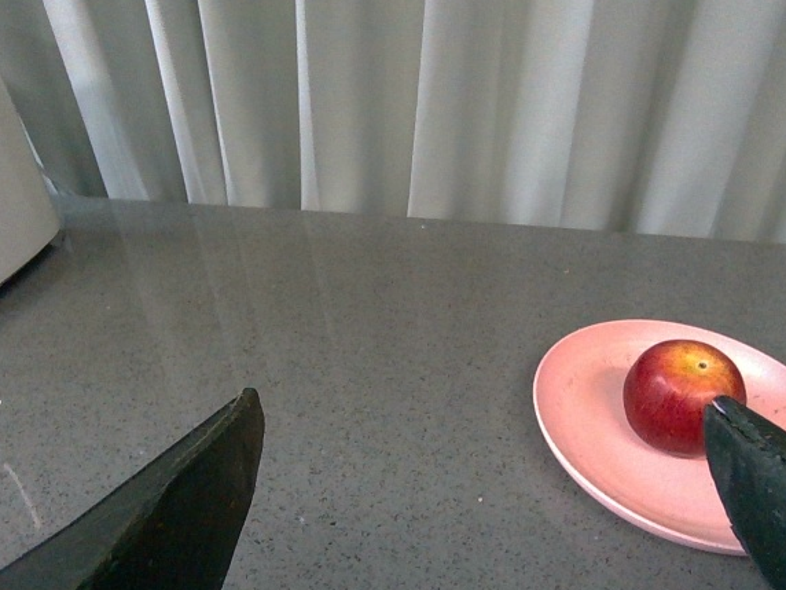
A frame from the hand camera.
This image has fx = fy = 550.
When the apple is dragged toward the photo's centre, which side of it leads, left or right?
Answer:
left
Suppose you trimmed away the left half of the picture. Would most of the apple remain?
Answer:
yes
